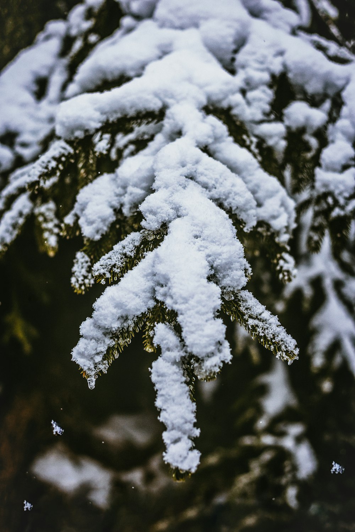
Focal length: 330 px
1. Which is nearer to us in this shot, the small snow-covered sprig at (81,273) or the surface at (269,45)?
The small snow-covered sprig at (81,273).
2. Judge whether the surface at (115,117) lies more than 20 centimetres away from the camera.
Yes.
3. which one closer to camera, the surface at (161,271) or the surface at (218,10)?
The surface at (161,271).
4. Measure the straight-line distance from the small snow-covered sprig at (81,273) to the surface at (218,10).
Roughly 29.2 centimetres.
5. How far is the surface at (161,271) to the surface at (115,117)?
Roughly 14.2 centimetres.
